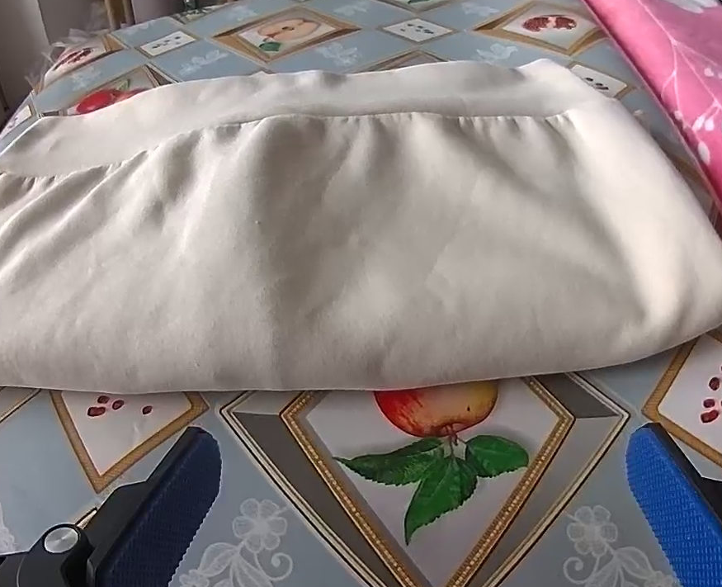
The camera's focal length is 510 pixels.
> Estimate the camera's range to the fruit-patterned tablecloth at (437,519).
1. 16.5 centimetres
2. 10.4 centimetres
1
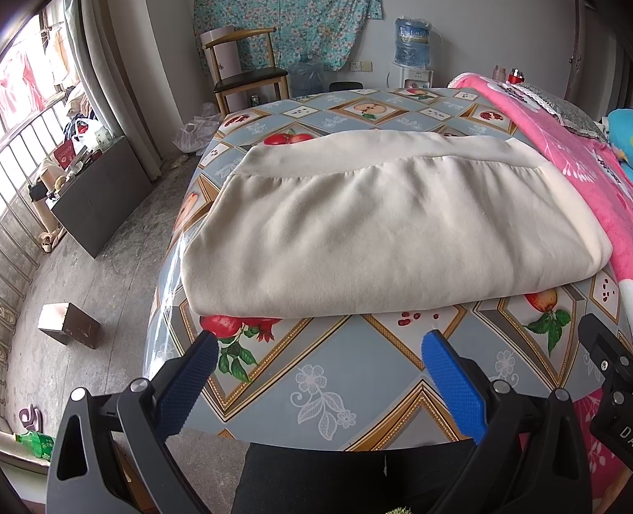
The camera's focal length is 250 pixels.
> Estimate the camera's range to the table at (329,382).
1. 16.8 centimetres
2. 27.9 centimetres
1
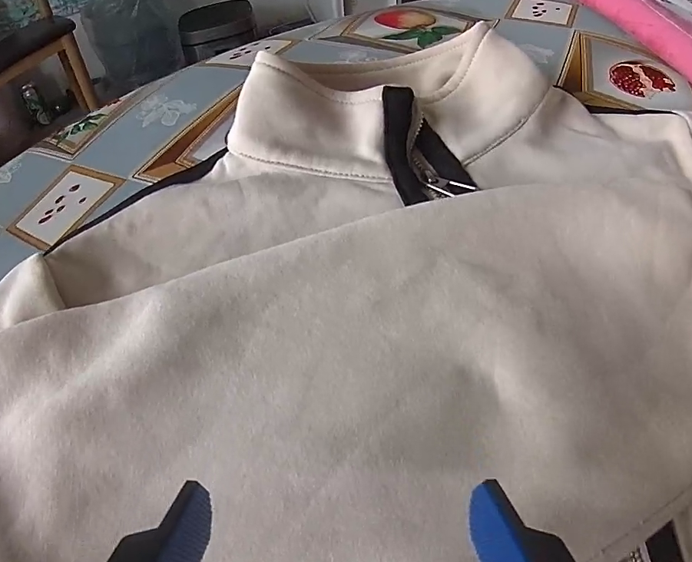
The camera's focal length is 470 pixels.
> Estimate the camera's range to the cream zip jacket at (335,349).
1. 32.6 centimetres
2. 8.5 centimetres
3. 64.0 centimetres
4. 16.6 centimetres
4
